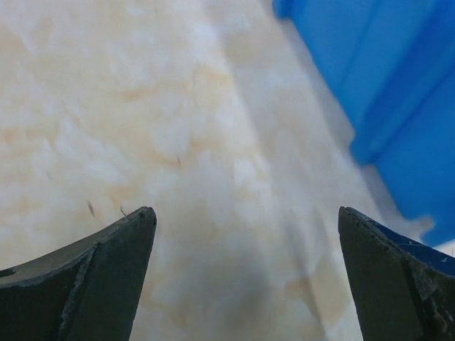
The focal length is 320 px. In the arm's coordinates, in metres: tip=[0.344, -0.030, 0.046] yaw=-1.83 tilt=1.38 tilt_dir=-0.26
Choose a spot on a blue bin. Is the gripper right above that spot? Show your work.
Blue bin: pixel (432, 65)
Spot straight below the gripper: (244, 236)
Offset right in the image ≈ 0.074 m
Offset up in the image ≈ 0.044 m
Image right, in the arm's axes = (cos(yaw), sin(yaw)) = (cos(-1.83), sin(-1.83)) = (-0.256, -0.967)
Image up, in the arm's axes = (-sin(yaw), cos(yaw)) = (0.967, -0.256)
Move = offset right × image right + offset up × image up = 0.074 × (-0.256, -0.967) + 0.044 × (0.967, -0.256) = (0.024, -0.083) m
Target = tip + move = (0.344, -0.030) + (0.024, -0.083) = (0.368, -0.113) m
Distance to move = √(0.024² + (-0.083)²) = 0.086 m
Lined up (within 0.02 m)? 0.086 ≥ 0.02, so no
